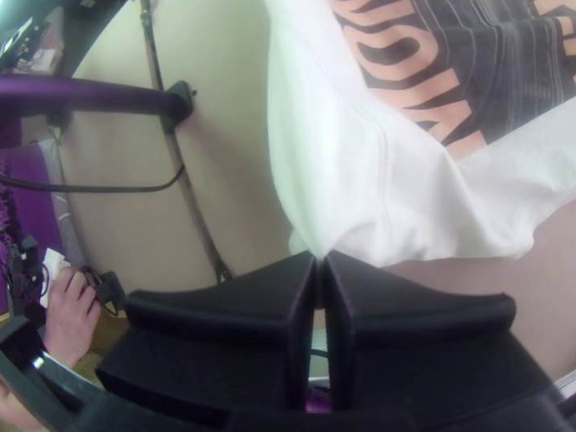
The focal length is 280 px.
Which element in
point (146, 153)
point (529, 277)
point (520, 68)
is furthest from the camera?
point (146, 153)

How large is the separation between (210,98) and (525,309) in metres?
0.40

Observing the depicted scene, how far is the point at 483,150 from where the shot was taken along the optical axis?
0.18 metres

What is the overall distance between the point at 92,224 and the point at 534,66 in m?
0.68

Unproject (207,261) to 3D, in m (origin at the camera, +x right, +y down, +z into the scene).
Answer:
(-0.097, 0.055, 0.319)

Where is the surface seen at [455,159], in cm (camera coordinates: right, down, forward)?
(13.1, -4.2, 18.4)

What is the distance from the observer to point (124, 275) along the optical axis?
420 millimetres

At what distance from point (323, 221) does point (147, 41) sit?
1.179ft

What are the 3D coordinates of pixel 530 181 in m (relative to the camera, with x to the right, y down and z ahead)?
(0.195, -0.022, 0.158)

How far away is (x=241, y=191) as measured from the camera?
276 millimetres

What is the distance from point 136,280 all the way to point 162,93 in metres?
0.31

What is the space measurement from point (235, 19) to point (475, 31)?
24.0cm

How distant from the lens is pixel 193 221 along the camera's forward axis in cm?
31.2

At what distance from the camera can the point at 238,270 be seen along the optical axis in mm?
302

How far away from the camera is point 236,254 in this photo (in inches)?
11.72

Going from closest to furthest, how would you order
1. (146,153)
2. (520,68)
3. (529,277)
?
(520,68), (529,277), (146,153)

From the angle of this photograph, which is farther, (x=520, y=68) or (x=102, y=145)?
(x=102, y=145)

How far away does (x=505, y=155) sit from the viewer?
168 millimetres

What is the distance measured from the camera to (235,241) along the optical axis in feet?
0.96

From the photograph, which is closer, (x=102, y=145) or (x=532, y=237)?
(x=532, y=237)

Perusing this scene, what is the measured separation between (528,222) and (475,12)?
19.5 centimetres

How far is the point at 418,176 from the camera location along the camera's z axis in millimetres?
183

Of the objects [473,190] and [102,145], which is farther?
[102,145]
